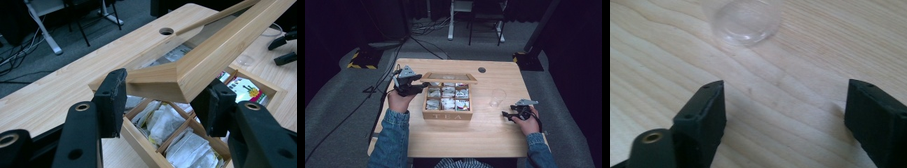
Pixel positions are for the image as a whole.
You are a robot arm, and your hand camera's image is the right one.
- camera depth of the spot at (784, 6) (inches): 5.7
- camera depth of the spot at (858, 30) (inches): 5.2
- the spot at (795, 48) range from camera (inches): 5.0
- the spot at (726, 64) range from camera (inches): 4.9
